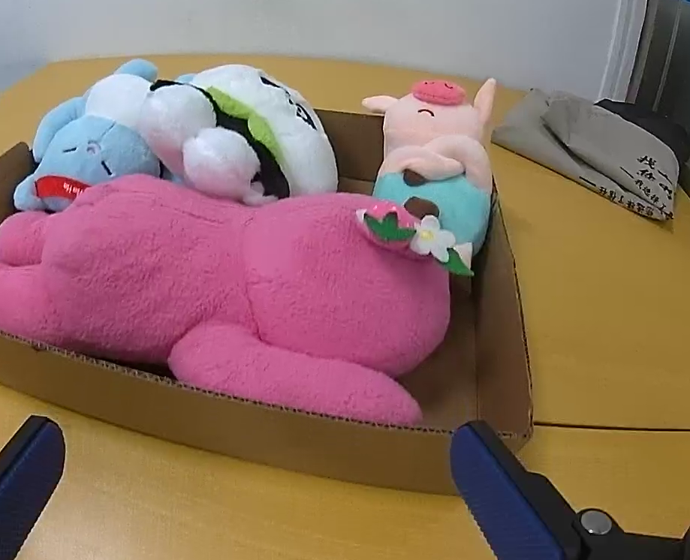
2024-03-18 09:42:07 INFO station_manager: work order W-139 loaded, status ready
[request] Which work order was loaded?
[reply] The work order loaded was W-139.
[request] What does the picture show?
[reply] Several plush toys lie in a shallow cardboard box on a yellowish wooden table, with a folded grey cloth item nearby and gripper jaws at the bottom edge.
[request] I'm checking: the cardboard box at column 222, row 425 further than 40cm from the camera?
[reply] No
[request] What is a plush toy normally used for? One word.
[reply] Cuddling
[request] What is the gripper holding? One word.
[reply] Nothing
